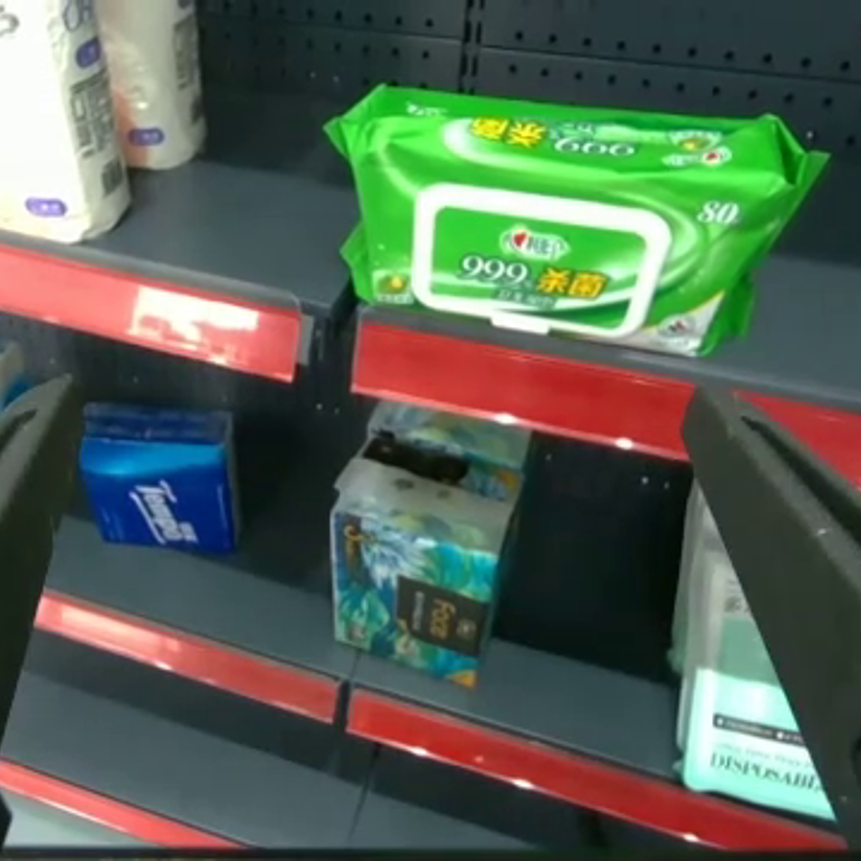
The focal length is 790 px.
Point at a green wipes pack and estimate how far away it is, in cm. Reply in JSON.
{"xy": [570, 216], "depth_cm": 35.1}
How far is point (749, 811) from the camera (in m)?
0.615
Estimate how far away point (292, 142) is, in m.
0.592
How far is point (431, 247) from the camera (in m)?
0.383
